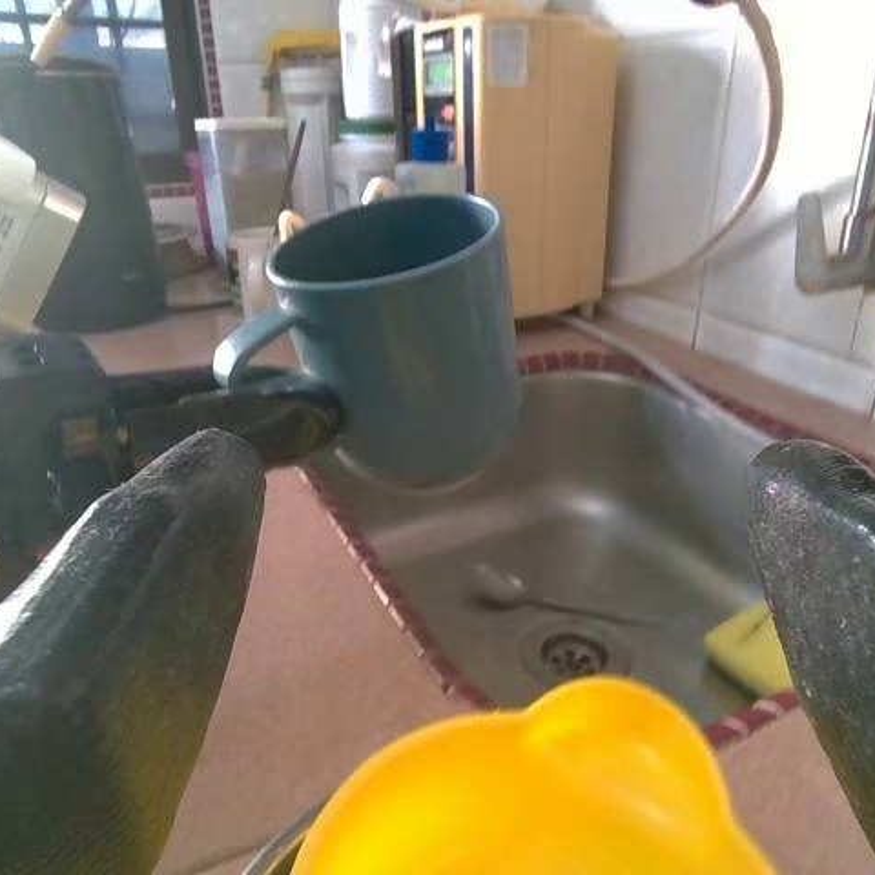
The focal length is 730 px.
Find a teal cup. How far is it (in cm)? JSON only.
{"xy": [392, 296], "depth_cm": 22.5}
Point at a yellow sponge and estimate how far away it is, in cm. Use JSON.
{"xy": [741, 646], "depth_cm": 52.1}
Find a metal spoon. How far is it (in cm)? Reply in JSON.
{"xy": [502, 591], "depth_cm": 61.4}
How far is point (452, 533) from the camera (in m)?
0.673
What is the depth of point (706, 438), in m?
0.594
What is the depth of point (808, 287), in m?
0.511
